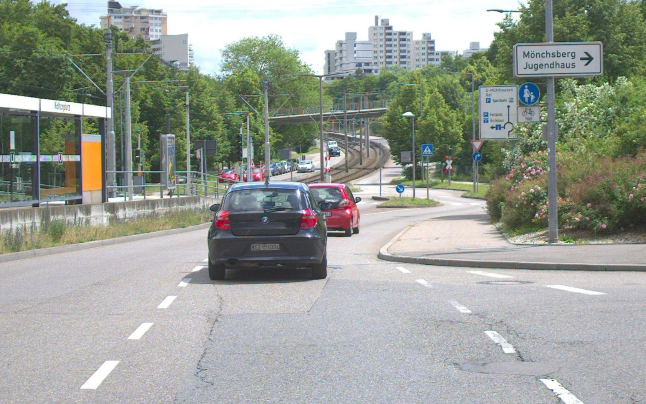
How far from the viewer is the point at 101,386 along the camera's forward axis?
10605 millimetres

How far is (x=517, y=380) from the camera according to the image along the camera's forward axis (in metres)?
11.0

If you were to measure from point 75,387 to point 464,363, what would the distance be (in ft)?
11.0

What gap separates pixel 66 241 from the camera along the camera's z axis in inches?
1162

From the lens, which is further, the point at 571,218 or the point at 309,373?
the point at 571,218

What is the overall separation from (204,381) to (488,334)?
394 centimetres

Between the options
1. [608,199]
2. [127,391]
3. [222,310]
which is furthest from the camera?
[608,199]

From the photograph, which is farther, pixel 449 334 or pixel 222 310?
pixel 222 310

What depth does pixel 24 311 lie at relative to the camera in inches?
638

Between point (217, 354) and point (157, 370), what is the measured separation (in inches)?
46.2

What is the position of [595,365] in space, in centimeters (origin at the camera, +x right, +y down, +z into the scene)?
(225, 134, 1179)

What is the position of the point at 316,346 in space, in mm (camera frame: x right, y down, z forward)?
(-63, 1304, 13000)

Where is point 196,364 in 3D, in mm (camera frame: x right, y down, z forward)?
(-1047, 1340, 11847)

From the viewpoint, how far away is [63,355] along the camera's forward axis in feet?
40.3

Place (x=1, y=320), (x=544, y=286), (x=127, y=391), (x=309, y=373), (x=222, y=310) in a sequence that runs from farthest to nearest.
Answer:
(x=544, y=286)
(x=222, y=310)
(x=1, y=320)
(x=309, y=373)
(x=127, y=391)

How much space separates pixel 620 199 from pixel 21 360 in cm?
1667

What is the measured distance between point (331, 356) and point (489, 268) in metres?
10.8

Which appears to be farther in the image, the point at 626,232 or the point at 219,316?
the point at 626,232

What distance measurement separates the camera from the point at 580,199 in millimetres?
28110

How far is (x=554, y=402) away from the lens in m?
9.98

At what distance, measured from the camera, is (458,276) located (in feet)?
69.6

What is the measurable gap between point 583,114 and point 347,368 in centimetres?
3595

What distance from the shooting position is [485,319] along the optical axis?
597 inches
